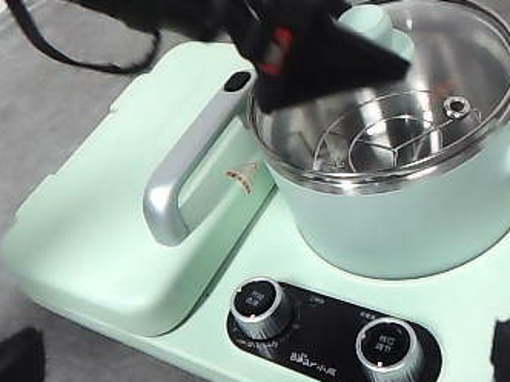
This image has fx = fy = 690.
Current distance from fingertips to the lid at column 438, row 69, in inches?
=> It's 12.3 inches.
